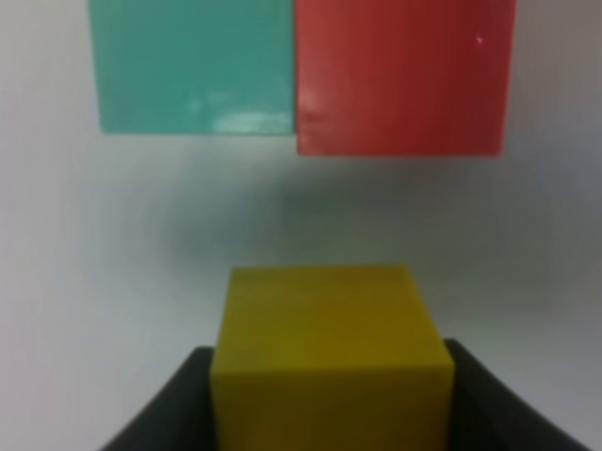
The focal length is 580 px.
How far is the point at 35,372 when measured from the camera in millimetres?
181

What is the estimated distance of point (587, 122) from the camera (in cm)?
14.6

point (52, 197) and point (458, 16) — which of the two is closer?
point (458, 16)

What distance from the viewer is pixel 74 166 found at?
6.39 inches

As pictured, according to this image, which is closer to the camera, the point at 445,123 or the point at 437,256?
the point at 445,123

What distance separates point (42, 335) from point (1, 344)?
14 millimetres

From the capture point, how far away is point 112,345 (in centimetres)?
17.6

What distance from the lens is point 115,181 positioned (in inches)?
6.39

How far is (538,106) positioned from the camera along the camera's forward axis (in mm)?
146

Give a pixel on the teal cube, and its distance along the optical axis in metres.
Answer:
(189, 62), 0.113 metres

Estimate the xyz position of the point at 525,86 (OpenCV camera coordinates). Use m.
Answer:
(0.055, -0.034, 0.146)

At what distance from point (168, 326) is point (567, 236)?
113 millimetres

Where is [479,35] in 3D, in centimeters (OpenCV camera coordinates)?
(3.3, -3.5, 10.9)

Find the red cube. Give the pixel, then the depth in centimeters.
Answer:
(405, 72), 11.1 centimeters

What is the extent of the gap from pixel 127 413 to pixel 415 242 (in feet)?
0.335

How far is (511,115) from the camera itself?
14.8cm

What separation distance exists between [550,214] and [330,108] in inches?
2.91

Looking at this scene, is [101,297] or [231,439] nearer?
[231,439]

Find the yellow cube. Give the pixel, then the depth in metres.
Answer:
(328, 326), 0.113 metres

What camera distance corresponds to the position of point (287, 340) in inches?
4.29
